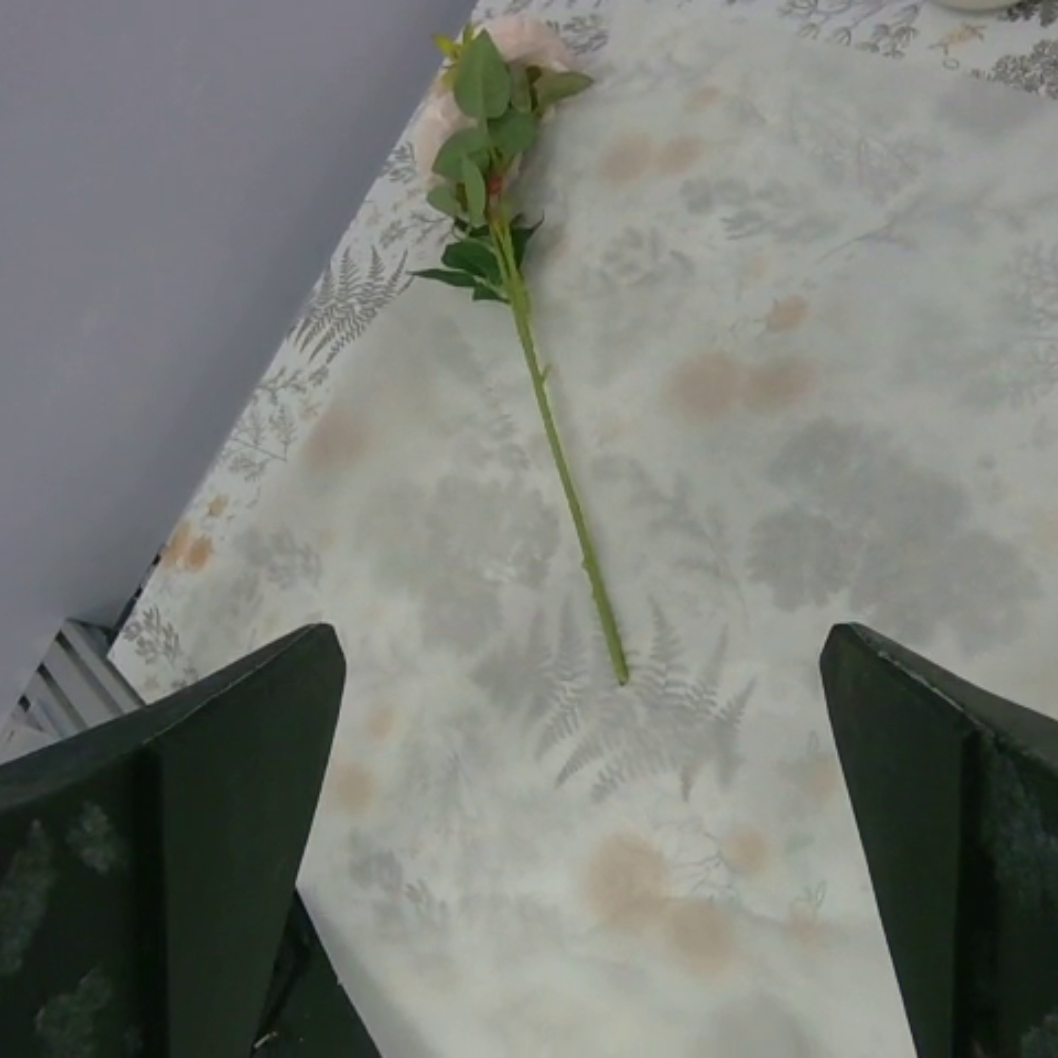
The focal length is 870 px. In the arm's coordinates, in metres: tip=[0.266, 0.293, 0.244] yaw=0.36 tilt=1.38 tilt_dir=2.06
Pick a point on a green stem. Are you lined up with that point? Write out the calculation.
Green stem: pixel (516, 287)
Going straight down, the gripper lands at: (916, 821)
Offset right in the image ≈ -0.166 m
Offset up in the image ≈ 0.314 m
Image right, in the arm's axes = (cos(yaw), sin(yaw)) = (cos(0.36), sin(0.36)) = (0.936, 0.352)
Image up, in the arm's axes = (-sin(yaw), cos(yaw)) = (-0.352, 0.936)
Move = offset right × image right + offset up × image up = -0.166 × (0.936, 0.352) + 0.314 × (-0.352, 0.936) = (-0.266, 0.235) m
Goal = tip + move = (0.266, 0.293) + (-0.266, 0.235) = (0.000, 0.528) m
Distance to move = √((-0.266)² + 0.235²) = 0.355 m
Lined up (within 0.02 m)? 0.355 ≥ 0.02, so no
